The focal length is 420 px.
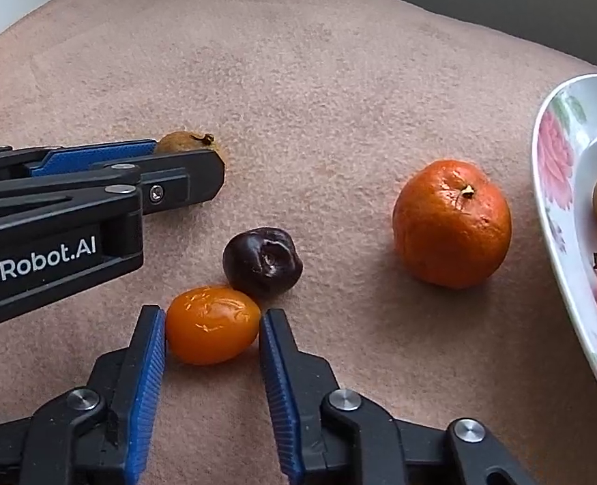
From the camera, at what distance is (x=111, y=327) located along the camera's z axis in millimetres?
133

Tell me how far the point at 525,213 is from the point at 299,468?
0.13 metres

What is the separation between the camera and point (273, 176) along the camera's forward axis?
0.557 ft

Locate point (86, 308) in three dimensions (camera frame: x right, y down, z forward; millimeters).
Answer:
(-76, 25, 137)

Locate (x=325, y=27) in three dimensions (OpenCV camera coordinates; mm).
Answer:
(21, -126, 228)

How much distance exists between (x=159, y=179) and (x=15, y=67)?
23.8 centimetres

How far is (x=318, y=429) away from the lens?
0.255ft

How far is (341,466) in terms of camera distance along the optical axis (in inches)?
2.77

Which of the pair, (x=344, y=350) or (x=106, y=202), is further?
(x=344, y=350)

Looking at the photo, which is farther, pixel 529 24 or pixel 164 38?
pixel 529 24

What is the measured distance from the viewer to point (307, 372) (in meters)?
0.10

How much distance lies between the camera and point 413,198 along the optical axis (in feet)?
0.42

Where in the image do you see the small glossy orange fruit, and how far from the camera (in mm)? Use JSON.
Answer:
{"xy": [213, 333], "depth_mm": 116}

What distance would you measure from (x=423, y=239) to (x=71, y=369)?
122 mm

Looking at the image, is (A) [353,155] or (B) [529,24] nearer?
(A) [353,155]

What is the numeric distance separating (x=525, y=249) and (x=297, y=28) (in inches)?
6.97

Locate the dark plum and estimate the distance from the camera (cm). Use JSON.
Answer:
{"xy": [263, 262], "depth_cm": 13.0}

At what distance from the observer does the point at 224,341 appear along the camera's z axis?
0.384 feet

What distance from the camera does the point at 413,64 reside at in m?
0.21
